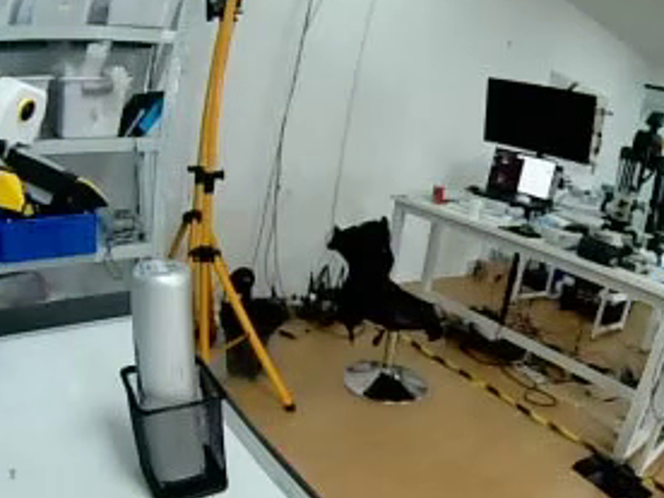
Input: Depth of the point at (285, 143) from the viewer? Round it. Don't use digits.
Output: two hundred seventy-seven centimetres
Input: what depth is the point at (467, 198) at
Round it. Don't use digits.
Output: two hundred fifty-four centimetres
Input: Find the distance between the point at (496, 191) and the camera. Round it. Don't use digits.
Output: two hundred fifty-three centimetres
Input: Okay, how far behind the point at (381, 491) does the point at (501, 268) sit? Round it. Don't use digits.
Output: two hundred fifty-one centimetres
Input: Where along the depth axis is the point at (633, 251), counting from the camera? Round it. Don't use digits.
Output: one hundred seventy-five centimetres
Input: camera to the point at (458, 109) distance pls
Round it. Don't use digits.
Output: three hundred forty-five centimetres
